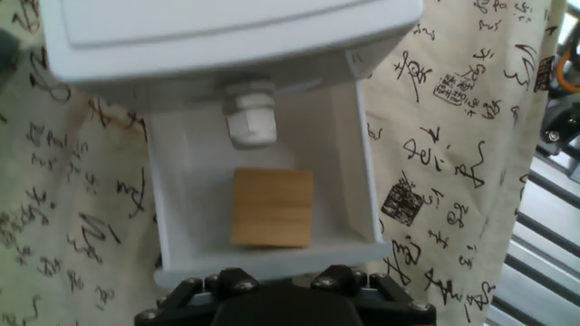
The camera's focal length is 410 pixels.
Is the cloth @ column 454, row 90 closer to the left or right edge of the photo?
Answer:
right
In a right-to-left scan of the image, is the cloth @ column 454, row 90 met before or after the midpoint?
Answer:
before
